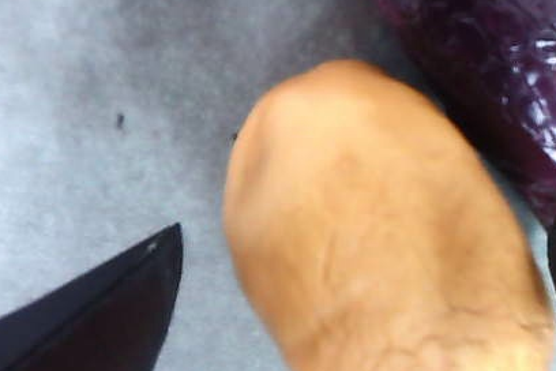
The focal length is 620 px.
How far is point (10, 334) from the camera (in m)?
0.086
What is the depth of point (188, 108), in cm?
16.4
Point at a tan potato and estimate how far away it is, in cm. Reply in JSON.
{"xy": [386, 266], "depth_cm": 11.5}
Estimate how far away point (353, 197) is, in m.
0.116
